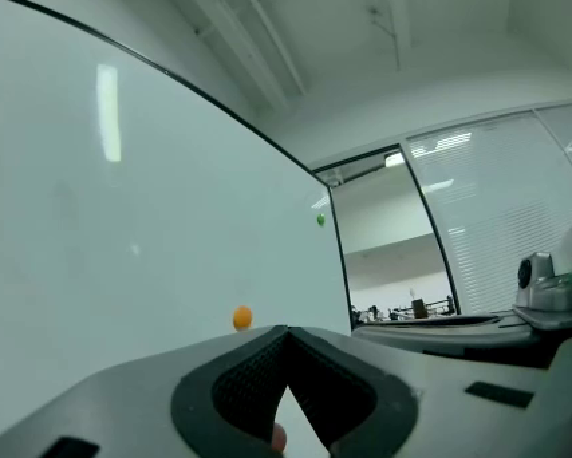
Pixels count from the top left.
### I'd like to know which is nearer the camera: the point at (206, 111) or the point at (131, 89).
the point at (131, 89)

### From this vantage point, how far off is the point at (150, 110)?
24.2 cm

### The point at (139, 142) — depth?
22.1 cm

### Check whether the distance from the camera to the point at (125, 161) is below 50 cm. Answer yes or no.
yes

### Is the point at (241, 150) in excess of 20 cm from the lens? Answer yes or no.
yes

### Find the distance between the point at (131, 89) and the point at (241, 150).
22.0 cm

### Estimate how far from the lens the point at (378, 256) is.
298.8 cm

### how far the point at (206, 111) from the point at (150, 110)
11.5 cm

